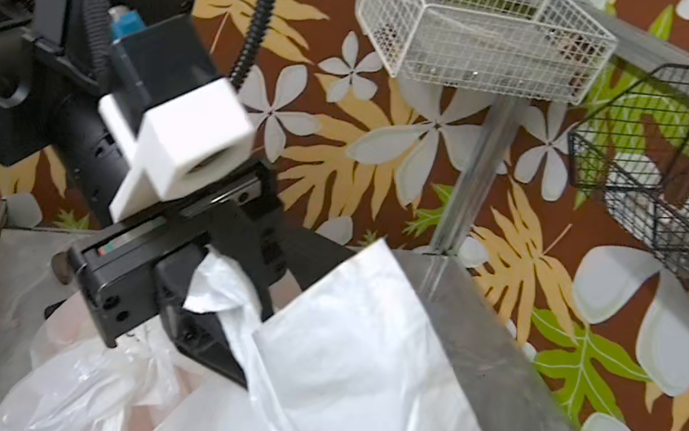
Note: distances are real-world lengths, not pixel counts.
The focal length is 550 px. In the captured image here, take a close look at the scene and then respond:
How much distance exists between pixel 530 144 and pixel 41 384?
2.449 ft

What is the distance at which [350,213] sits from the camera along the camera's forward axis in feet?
3.07

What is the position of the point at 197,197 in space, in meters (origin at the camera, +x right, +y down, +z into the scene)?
(-0.067, -0.007, 0.242)

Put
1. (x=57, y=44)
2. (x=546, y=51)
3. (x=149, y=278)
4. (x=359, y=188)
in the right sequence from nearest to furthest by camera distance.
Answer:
(x=149, y=278) < (x=57, y=44) < (x=546, y=51) < (x=359, y=188)

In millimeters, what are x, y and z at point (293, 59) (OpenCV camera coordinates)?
(-73, -199, 755)

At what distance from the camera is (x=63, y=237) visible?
0.71 meters

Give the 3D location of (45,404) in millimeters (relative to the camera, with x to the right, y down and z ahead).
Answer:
(-200, 117, 338)

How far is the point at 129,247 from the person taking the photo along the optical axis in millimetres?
215

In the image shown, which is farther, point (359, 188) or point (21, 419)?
point (359, 188)

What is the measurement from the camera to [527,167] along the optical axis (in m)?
0.88

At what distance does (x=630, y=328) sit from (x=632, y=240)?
98mm

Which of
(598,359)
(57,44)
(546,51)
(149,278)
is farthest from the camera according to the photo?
(598,359)

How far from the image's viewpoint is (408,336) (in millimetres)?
144

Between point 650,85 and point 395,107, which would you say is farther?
point 395,107

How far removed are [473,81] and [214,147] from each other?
541mm

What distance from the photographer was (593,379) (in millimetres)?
746

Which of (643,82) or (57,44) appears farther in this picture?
(643,82)

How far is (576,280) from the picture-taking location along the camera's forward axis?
0.78 meters

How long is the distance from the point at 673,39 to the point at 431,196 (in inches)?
15.55

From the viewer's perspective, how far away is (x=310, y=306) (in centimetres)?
15.4

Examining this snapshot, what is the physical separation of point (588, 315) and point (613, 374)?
0.07 meters

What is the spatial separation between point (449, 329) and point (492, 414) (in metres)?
0.14

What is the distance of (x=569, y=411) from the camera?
30.45 inches
